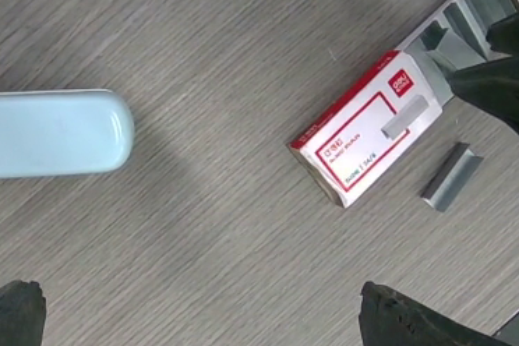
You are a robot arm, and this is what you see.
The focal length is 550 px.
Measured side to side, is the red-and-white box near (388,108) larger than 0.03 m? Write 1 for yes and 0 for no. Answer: 1
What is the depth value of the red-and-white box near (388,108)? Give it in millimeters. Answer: 257 mm
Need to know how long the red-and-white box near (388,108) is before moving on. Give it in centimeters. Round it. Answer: 7 cm
